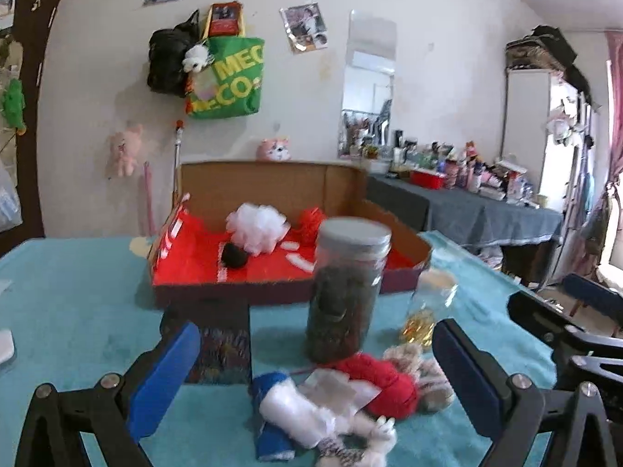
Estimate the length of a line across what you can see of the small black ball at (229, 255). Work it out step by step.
True size ≈ 4.0 cm
Edges: (221, 250), (245, 265)
Size in the image = √((245 − 221)² + (265 − 250)²) = 28 px
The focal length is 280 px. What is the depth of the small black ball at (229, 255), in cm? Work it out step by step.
Depth = focal length × true size ÷ size in the image = 280 × 4.0 ÷ 28 = 40.0 cm
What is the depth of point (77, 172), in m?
1.081
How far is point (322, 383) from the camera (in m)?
0.206
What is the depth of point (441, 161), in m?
1.428
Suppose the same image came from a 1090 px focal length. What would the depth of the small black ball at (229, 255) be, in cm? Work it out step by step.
Depth = focal length × true size ÷ size in the image = 1090 × 4.0 ÷ 28 = 155.7 cm
